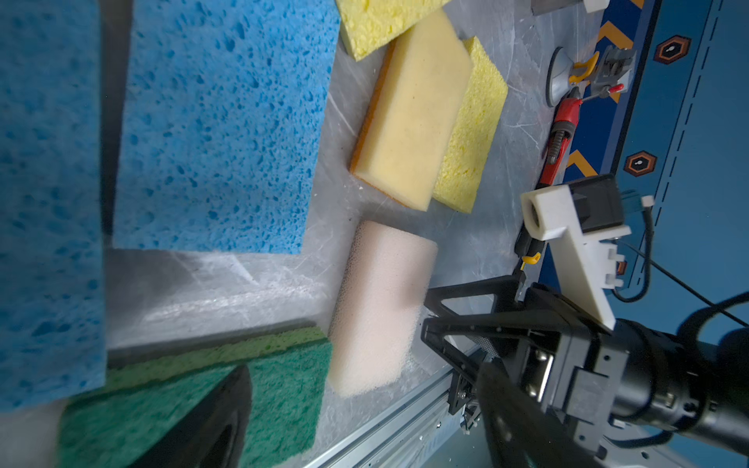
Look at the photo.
**Question:** What's the left-right and up-down distance between where the gripper is pointing and the green sponge located at (118, 420)? Roughly is fine.
**Answer:** 0.09 m to the left, then 0.02 m down.

**Question:** Fingertips to the yellow foam sponge located at (474, 129), what's the distance? Roughly is fine.
**Answer:** About 0.22 m.

**Question:** Looking at this frame, should the TCP go left to align with the cream-pink sponge located at (391, 259)? Reply YES or NO.
**Answer:** NO.

**Question:** How much reach is still needed along the approach axis to get level with the cream-pink sponge located at (391, 259)? Roughly is fine.
**Answer:** About 0.09 m.

**Question:** depth of the green sponge located at (118, 420)
Roughly is fine.
**Answer:** About 0.10 m.

